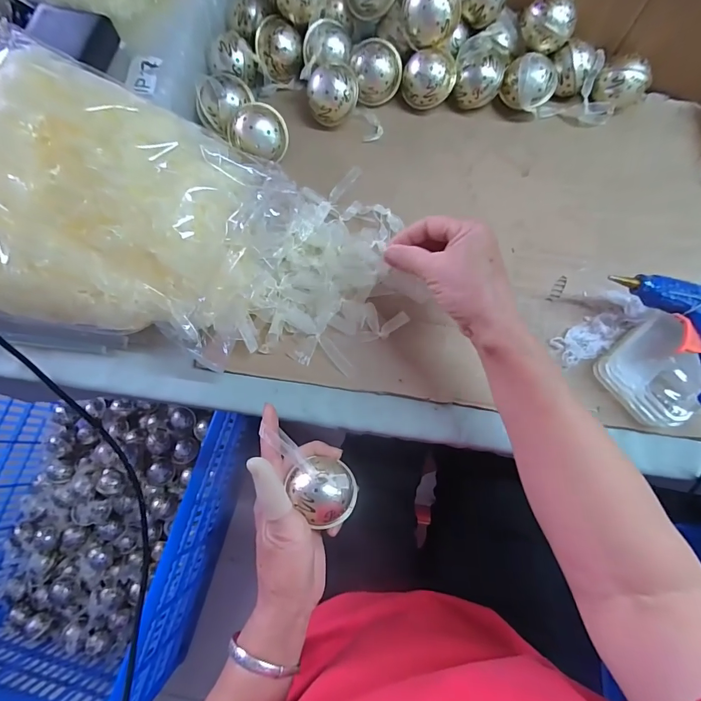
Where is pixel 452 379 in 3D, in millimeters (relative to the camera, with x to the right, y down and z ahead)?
(100, 28, 389)

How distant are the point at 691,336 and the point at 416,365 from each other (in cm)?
24.1

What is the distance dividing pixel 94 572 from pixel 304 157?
103.0 cm

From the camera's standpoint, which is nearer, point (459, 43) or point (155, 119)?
point (155, 119)

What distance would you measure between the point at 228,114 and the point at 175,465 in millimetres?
788

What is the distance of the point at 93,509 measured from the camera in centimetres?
91.3

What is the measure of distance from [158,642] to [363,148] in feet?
3.073

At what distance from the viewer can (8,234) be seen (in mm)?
286

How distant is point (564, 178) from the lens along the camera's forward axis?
1.480ft

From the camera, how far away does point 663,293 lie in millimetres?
352

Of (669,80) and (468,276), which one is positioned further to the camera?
(669,80)

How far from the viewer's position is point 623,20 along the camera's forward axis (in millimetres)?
433

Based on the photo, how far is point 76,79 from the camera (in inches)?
12.07

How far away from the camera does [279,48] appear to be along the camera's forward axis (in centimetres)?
44.2

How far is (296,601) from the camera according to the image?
29.6 cm

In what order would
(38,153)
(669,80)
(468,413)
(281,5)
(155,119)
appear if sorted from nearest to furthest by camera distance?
1. (38,153)
2. (155,119)
3. (468,413)
4. (281,5)
5. (669,80)

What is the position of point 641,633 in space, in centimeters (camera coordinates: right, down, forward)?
(18.2, 17.7, 25.0)

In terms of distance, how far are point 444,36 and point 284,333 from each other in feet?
1.185

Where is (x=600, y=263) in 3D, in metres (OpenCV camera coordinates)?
(0.268, -0.094, 0.429)

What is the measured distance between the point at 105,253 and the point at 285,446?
20.5cm

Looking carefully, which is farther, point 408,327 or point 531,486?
point 408,327

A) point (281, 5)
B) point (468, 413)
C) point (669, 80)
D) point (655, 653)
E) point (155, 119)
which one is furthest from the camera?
point (669, 80)

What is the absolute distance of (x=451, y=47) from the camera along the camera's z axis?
0.451m
